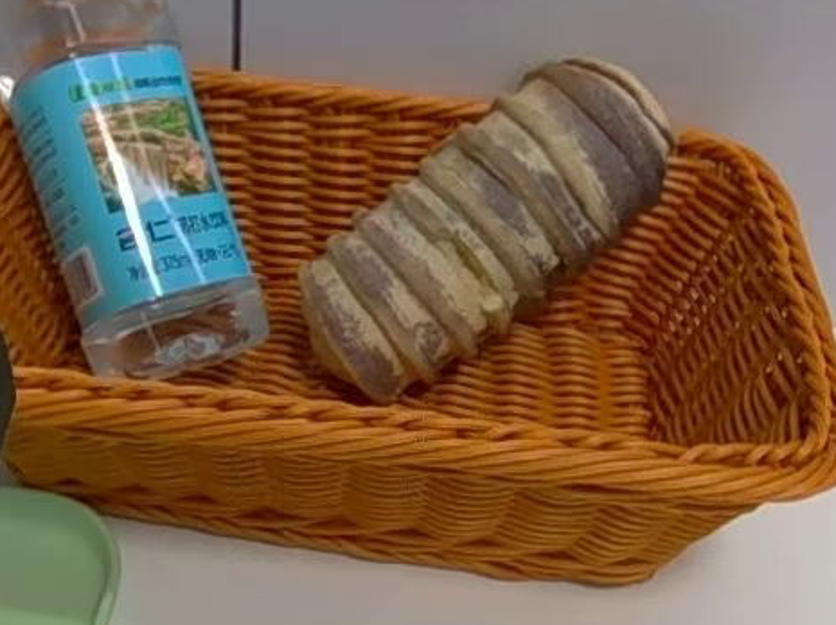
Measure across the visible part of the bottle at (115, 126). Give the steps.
Actual size ≈ 6.0 cm
Edge pixels: (26, 156), (195, 101)
Apparent size = sqrt((195 - 26)^2 + (156 - 101)^2) = 178 px
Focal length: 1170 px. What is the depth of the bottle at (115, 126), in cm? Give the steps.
Depth = focal length * actual size / apparent size = 1170 * 6.0 / 178 = 39.4 cm
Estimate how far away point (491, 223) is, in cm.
40.6
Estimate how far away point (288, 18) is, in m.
0.444
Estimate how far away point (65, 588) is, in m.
0.373
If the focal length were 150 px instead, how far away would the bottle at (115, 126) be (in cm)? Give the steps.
Depth = focal length * actual size / apparent size = 150 * 6.0 / 178 = 5.1 cm
